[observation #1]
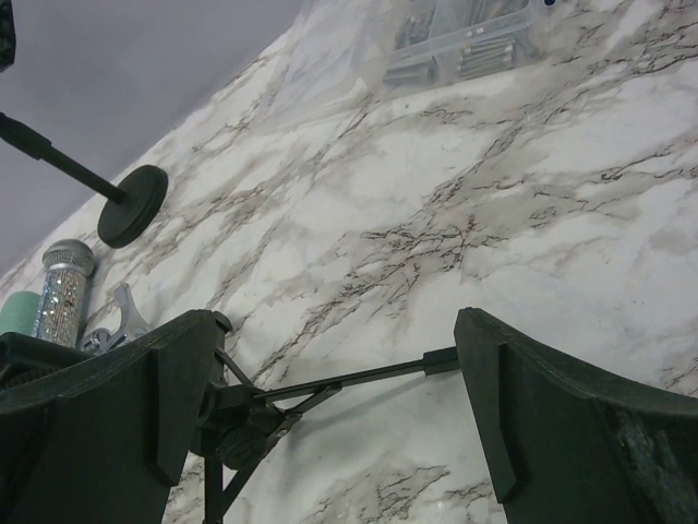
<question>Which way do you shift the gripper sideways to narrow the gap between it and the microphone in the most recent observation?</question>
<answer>left</answer>
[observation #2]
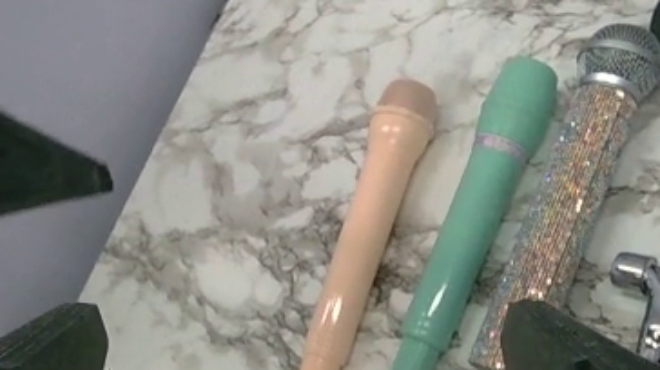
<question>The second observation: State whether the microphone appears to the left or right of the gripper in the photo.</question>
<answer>right</answer>
